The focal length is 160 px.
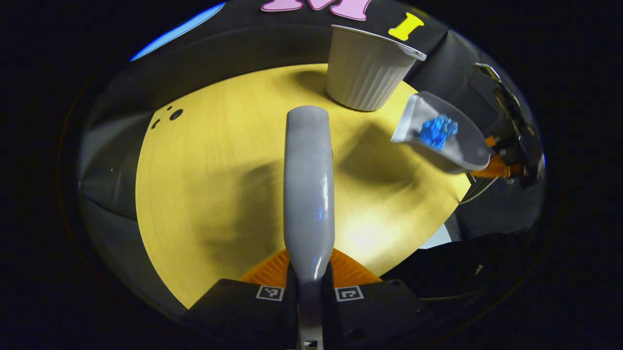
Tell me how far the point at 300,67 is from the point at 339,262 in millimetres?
624

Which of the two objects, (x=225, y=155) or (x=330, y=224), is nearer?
(x=330, y=224)

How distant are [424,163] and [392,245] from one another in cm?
24.3

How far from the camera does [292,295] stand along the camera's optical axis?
6.5 cm

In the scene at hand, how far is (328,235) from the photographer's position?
0.104 m

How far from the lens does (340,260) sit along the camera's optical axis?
109 mm

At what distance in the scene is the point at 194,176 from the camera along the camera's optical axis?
0.793 ft

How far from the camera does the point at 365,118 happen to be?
0.346m

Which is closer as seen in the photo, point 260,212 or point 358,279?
point 358,279

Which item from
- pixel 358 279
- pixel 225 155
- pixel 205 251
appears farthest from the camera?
pixel 225 155

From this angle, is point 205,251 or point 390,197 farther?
point 390,197

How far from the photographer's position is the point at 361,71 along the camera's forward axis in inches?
9.33

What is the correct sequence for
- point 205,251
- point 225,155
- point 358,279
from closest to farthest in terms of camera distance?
1. point 358,279
2. point 205,251
3. point 225,155

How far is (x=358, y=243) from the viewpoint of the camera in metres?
0.230

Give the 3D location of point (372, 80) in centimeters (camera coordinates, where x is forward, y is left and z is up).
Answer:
(25.3, -13.2, 23.8)

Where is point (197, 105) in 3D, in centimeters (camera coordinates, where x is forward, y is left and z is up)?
(31.8, 33.0, 24.0)

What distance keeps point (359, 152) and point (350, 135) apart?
1.99 inches

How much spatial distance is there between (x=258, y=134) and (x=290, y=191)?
234 mm

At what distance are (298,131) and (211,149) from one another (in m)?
0.243

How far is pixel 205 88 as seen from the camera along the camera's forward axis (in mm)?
353

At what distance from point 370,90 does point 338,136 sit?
0.150 meters

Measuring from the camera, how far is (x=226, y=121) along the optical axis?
30.0 cm

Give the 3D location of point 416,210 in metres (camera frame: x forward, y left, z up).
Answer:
(0.261, -0.217, -0.077)
